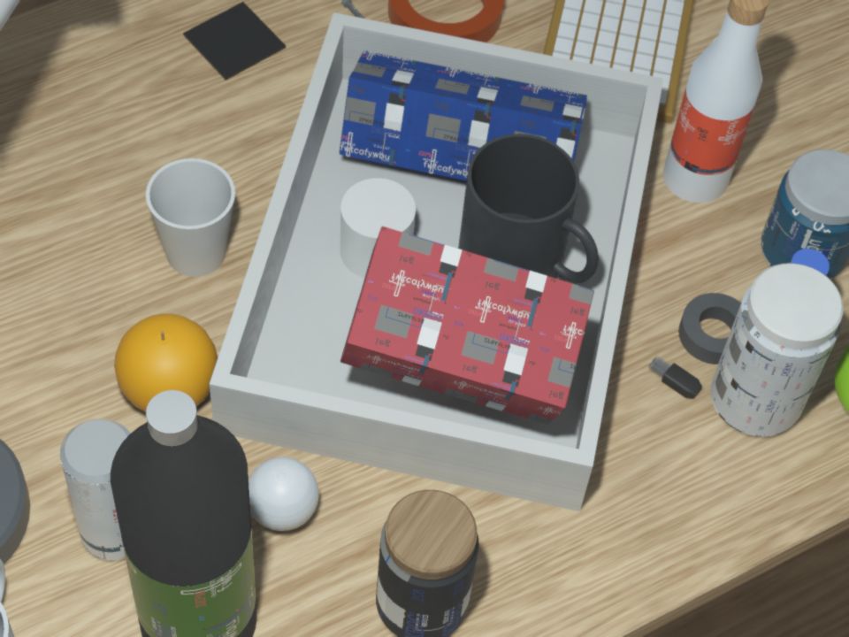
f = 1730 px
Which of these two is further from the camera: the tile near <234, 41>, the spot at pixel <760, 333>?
tile near <234, 41>
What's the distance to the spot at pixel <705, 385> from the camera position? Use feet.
4.7
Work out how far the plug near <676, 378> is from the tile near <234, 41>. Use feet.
1.7
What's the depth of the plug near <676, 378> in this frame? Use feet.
4.7
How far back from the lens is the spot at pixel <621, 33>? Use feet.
5.4
